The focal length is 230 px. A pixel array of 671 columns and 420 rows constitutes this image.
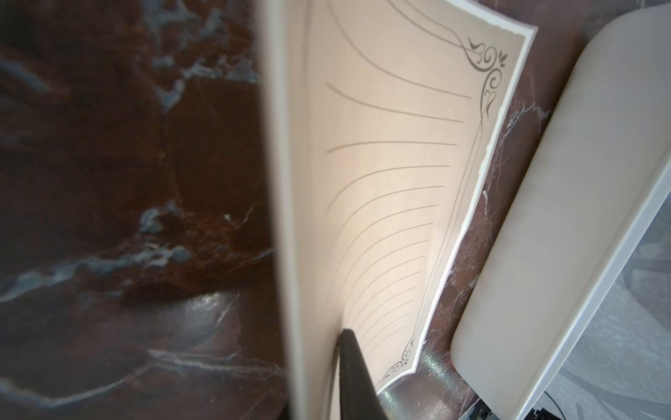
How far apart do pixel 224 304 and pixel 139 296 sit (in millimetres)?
28

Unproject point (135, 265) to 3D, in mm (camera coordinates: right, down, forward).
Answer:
(-61, 16, 73)

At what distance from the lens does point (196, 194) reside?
0.246 ft

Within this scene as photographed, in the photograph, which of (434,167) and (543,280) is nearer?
(434,167)

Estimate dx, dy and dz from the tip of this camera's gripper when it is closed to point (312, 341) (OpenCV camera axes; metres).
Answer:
(-0.009, 0.004, 0.007)

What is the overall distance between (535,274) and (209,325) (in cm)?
22.9

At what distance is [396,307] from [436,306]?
6.0cm

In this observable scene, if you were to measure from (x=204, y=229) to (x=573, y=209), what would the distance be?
23.4 cm

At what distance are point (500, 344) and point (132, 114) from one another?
276 millimetres

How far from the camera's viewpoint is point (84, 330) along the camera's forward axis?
71 millimetres

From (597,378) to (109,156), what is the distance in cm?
104.8

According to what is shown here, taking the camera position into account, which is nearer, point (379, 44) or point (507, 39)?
point (379, 44)

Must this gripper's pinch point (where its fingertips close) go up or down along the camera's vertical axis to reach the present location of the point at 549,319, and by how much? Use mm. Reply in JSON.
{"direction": "down", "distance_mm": 27}

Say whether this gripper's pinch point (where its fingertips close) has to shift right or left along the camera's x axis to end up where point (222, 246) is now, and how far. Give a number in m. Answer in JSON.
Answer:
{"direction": "left", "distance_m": 0.041}

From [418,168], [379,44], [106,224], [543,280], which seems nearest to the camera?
[106,224]

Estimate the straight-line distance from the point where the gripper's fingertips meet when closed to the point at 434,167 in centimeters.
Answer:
10.0

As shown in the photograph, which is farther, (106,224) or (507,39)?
(507,39)

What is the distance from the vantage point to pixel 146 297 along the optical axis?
77 millimetres

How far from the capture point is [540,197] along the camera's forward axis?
18.8 cm

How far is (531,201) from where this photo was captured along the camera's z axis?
194 mm

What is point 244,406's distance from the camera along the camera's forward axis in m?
0.120

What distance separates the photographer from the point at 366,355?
165 mm

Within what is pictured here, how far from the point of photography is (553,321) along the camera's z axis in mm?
172

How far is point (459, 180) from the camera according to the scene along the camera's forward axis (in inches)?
6.08

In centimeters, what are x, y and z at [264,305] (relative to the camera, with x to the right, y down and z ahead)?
(-3.1, 4.0, 10.4)

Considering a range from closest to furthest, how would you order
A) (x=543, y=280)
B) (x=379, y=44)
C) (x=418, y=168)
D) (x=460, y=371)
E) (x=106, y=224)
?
(x=106, y=224), (x=379, y=44), (x=418, y=168), (x=543, y=280), (x=460, y=371)

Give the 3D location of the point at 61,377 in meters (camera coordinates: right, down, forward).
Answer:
(-0.084, 0.049, 0.072)
